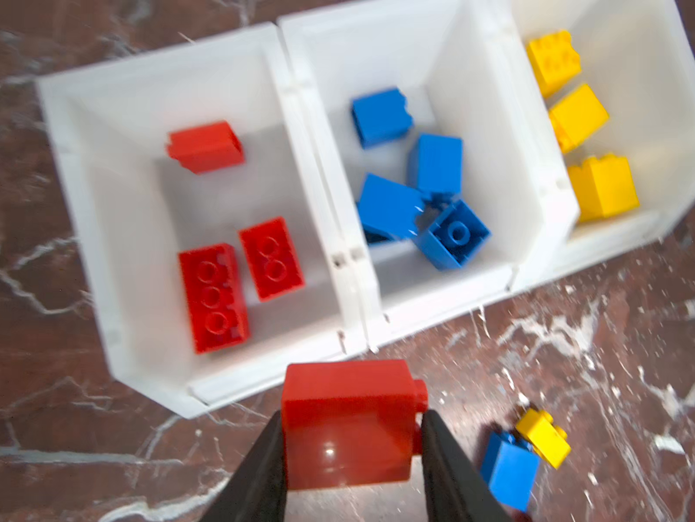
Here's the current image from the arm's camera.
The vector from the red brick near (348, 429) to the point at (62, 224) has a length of 0.257 m.
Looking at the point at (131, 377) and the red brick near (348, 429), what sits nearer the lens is the red brick near (348, 429).
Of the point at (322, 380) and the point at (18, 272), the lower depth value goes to the point at (322, 380).
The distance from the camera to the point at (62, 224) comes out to 0.219 m.
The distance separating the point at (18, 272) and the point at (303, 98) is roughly 0.236 m.
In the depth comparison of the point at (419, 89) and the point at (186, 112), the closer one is the point at (186, 112).
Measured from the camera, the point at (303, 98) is 0.155 m away.
